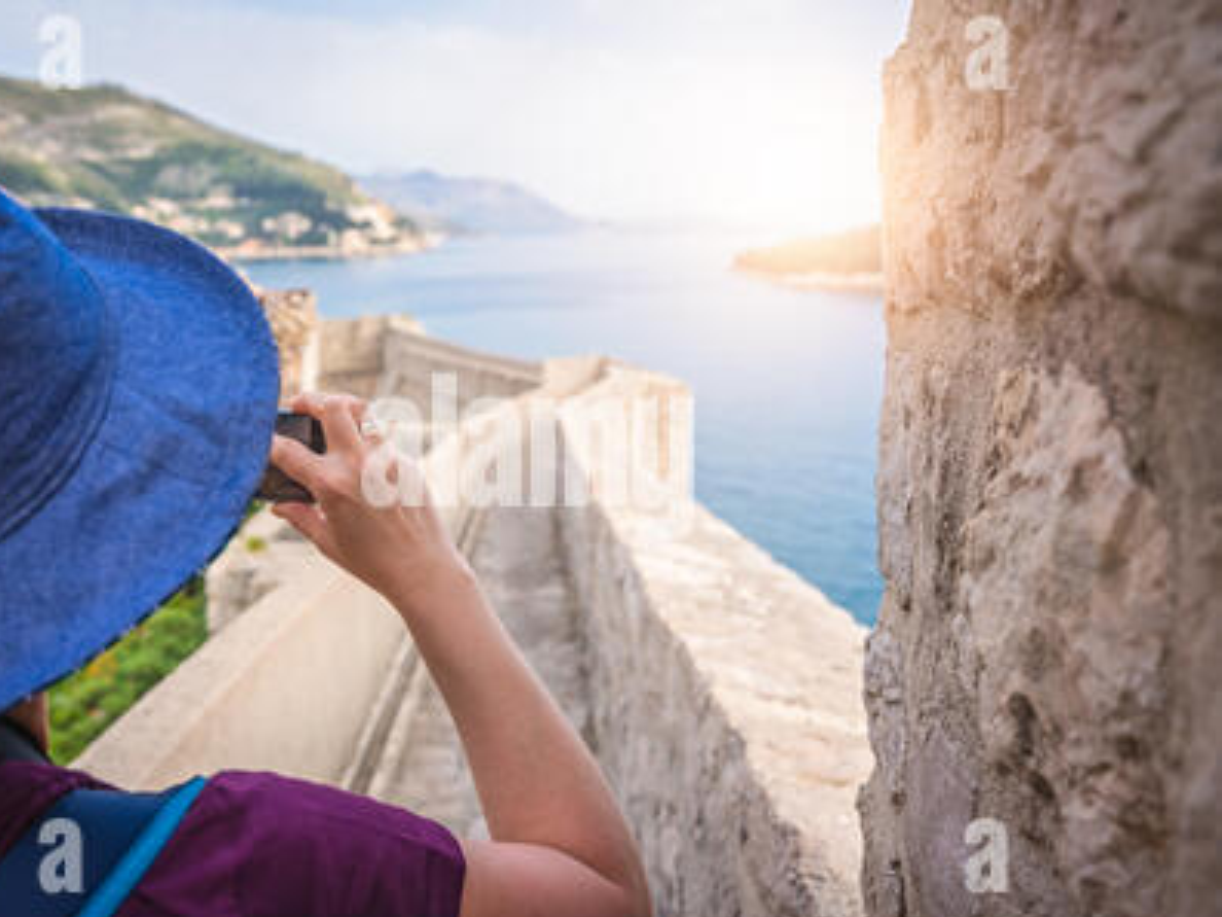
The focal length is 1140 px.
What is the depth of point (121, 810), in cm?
60.2
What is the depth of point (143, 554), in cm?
61.6
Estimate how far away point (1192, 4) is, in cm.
57.0
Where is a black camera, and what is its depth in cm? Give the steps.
Location: (303, 436)
Edges: (279, 501), (307, 415)
Span in the image = sqrt((307 - 279)^2 + (501 - 415)^2) = 90 px
Physical span ≈ 5.5 cm
Depth = focal length * physical span / span in the image = 1140 * 5.5 / 90 = 69.7 cm
